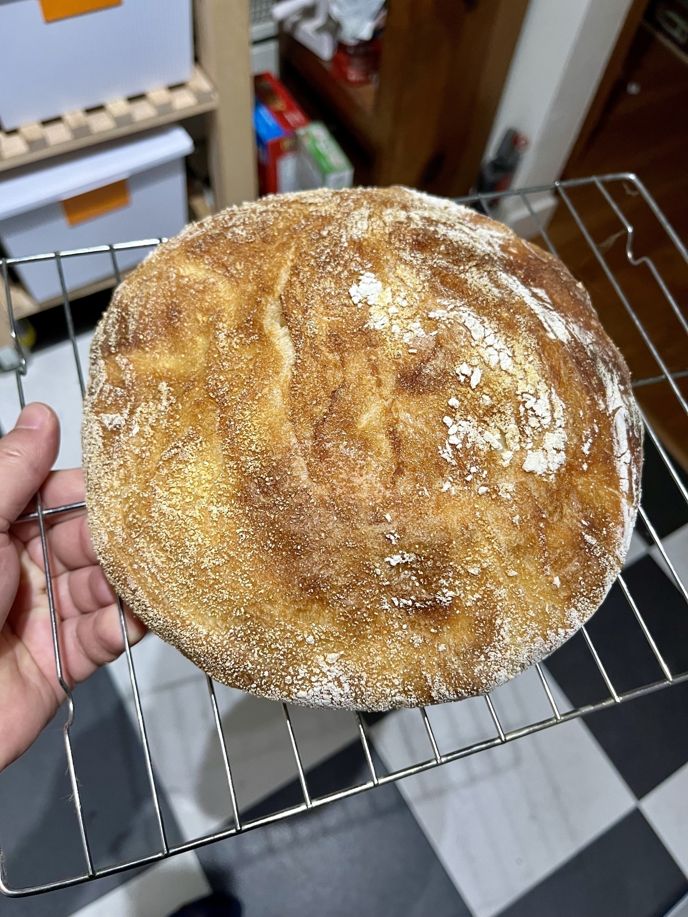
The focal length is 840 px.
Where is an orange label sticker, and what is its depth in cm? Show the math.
Location: (96, 203)
Opposite edges: (64, 214), (129, 190)
Size in the image = √((129 - 64)² + (214 - 190)²) = 69 px
True size ≈ 7.7 cm
Depth = focal length · true size / size in the image = 840 · 7.7 / 69 = 93.7 cm
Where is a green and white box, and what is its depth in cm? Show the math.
Location: (321, 159)
Opposite edges: (305, 126), (335, 187)
Size in the image = √((335 - 305)² + (187 - 126)²) = 68 px
True size ≈ 8.6 cm
Depth = focal length · true size / size in the image = 840 · 8.6 / 68 = 106.2 cm
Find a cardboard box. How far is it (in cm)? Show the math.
Location: (276, 135)
Opposite edges: (271, 73), (280, 193)
Size in the image = √((280 - 271)² + (193 - 73)²) = 120 px
True size ≈ 15.5 cm
Depth = focal length · true size / size in the image = 840 · 15.5 / 120 = 108.5 cm
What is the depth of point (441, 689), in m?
0.569
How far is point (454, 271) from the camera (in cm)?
60.0
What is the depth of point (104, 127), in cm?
87.5
